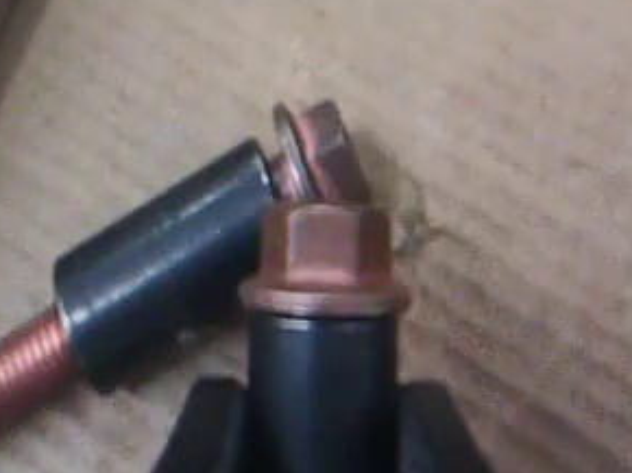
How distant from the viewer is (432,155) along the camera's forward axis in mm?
189

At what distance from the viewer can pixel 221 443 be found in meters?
0.108

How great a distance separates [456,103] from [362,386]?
0.289 feet

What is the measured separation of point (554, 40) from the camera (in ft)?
0.625

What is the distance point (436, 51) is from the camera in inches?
7.54

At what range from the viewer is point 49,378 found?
0.175 meters

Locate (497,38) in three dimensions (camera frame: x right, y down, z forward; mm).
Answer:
(32, -35, 191)

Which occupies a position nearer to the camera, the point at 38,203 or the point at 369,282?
the point at 369,282

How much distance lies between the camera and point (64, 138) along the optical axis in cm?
19.4

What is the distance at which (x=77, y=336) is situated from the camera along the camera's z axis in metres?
0.170

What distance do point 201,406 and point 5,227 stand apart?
89 mm

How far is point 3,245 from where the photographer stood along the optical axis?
0.191m

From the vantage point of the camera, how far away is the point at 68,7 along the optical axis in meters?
0.199

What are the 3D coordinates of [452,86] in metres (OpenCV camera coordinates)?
(0.024, -0.026, 0.190)

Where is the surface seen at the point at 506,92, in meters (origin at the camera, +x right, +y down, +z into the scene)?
(0.033, -0.025, 0.189)

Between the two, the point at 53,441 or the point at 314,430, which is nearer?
the point at 314,430

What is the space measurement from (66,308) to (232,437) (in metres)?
0.069

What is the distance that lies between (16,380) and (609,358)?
94 millimetres

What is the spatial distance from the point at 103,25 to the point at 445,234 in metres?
0.072

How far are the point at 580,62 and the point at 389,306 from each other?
9.2 centimetres

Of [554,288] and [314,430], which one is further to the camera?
[554,288]
